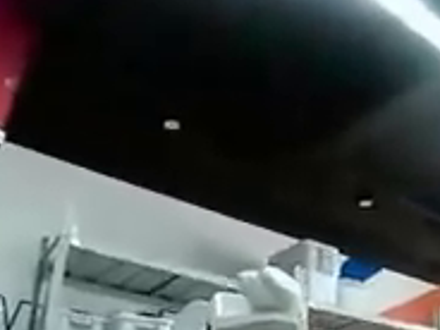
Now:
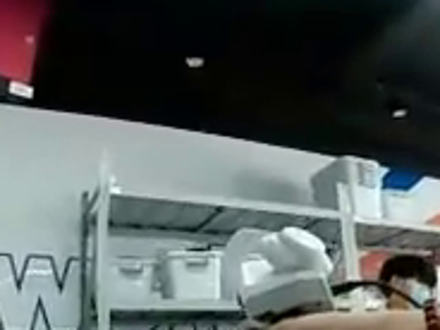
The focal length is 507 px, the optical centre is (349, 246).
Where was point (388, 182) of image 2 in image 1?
[346, 271]
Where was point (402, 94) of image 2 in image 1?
[371, 184]
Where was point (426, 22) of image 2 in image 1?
[402, 115]
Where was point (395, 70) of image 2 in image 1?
[366, 160]
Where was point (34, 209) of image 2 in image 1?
out of view
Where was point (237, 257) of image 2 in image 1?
[187, 327]
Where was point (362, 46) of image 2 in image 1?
[336, 132]
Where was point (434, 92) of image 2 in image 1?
[402, 184]
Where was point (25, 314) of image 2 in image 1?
out of view
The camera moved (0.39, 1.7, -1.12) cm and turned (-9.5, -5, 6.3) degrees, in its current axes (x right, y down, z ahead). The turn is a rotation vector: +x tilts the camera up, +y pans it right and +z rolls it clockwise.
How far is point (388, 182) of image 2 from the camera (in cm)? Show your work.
Match in image 1: (346, 271)
Lens distortion: small
Corrected for the turn = (346, 271) rotated by (9.5, 5, -6.3) degrees = (389, 184)
Shift in y = 184 − 182 = 2 px, too small to triangulate
Depth ≈ 447.2 cm
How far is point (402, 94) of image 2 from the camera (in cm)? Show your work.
Match in image 1: (371, 184)
Lens distortion: too large to triangulate
Depth ≈ 381.1 cm
